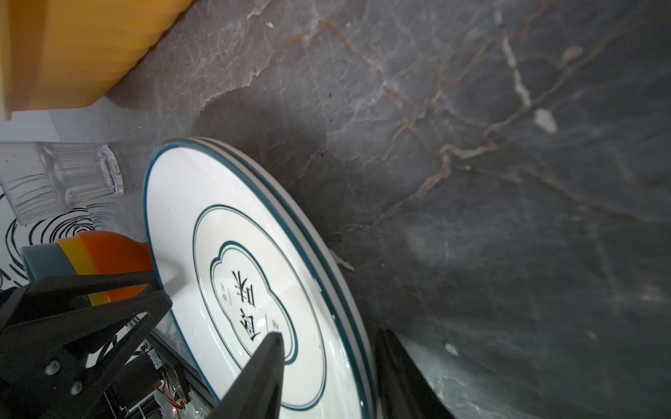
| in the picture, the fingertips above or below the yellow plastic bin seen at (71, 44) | below |
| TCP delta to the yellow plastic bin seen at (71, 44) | left by 4.9 in, up by 4.1 in, forward by 3.0 in |
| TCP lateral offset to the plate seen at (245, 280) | left by 2.0 in |
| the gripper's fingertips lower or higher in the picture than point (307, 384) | higher |
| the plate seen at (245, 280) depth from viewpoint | 5.8 in |
